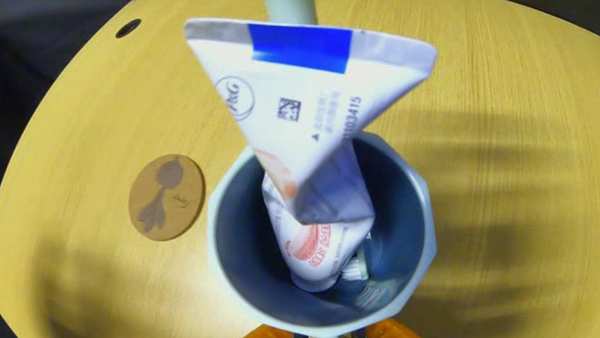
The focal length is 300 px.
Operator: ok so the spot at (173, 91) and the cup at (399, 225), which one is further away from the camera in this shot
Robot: spot at (173, 91)
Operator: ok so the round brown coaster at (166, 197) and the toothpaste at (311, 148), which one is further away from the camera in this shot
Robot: round brown coaster
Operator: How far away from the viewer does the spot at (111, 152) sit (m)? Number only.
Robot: 0.275
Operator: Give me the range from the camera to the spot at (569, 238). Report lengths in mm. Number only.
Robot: 151
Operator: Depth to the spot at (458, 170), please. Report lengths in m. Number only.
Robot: 0.196
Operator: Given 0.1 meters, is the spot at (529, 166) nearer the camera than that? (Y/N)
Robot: N
